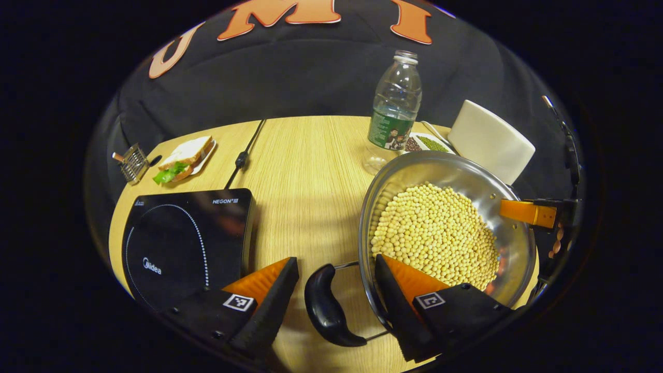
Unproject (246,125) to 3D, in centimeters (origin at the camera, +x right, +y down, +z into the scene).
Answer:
(-24.7, -20.6, 40.8)

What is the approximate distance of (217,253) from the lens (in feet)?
0.400

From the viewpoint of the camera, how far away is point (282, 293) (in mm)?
90

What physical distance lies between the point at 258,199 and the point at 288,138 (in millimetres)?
190

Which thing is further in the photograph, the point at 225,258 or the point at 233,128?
the point at 233,128

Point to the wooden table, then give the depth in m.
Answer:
(305, 171), 0.275 m

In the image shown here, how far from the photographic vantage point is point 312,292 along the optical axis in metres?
0.100

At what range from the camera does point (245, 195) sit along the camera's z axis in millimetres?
175

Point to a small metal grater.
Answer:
[132,163]

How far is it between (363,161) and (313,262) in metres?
0.205

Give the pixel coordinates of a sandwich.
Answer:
(184,158)

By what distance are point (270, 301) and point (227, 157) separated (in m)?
0.325

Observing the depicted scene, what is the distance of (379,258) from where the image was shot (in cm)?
13.1

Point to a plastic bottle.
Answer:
(394, 111)

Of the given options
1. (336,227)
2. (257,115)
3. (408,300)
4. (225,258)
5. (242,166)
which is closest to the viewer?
(408,300)

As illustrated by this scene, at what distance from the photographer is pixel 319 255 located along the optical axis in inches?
6.96

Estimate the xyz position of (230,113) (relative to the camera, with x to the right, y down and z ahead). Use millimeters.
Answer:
(-337, -282, 423)

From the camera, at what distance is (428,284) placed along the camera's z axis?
78 mm

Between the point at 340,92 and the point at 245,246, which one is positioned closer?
the point at 245,246

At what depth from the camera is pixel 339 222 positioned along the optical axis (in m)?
0.211

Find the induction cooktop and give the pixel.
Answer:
[186, 238]

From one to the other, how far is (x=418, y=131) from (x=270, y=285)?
0.498 m

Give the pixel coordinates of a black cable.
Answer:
(243, 155)
